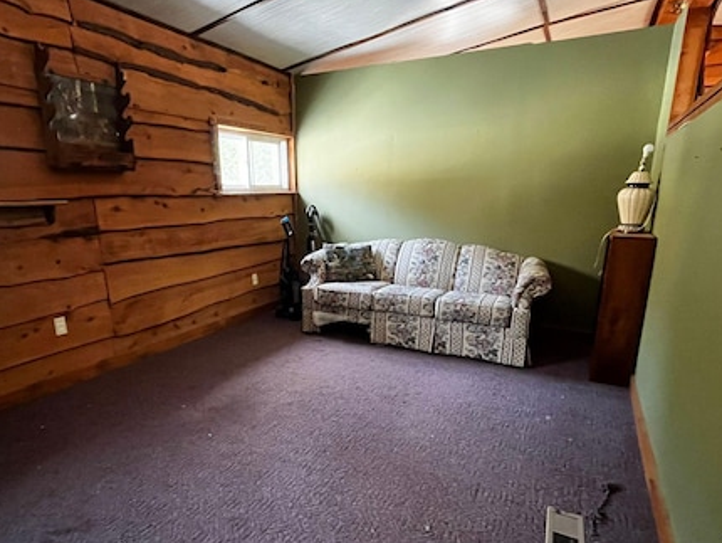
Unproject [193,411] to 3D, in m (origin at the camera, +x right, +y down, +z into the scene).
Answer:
(-0.96, 0.80, 2.40)

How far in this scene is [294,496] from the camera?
172 centimetres

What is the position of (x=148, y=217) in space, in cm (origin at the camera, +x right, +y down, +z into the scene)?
(-156, -38, 317)

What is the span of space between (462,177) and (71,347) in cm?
338

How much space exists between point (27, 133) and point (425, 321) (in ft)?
9.17

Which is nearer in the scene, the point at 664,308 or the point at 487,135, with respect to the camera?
the point at 664,308

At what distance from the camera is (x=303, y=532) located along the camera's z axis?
153 centimetres

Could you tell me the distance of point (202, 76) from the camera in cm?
356

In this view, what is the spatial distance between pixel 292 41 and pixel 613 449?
3656mm

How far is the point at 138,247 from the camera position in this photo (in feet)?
10.2

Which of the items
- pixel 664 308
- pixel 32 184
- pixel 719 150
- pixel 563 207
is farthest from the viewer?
pixel 563 207

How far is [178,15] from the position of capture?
10.2 ft

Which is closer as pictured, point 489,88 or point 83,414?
point 83,414

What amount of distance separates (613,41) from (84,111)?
12.5 ft

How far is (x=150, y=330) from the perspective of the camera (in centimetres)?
324

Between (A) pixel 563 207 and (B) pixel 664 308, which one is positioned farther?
(A) pixel 563 207

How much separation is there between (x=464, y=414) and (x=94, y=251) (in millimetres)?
2541

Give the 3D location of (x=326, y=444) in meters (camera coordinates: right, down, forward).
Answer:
(-0.17, 0.86, 2.09)

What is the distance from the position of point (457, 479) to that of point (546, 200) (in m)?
2.73

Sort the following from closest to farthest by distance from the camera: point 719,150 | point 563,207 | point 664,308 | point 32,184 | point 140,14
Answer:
1. point 719,150
2. point 664,308
3. point 32,184
4. point 140,14
5. point 563,207

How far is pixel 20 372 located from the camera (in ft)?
8.05

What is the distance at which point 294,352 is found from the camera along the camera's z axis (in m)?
3.37

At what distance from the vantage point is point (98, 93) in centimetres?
277
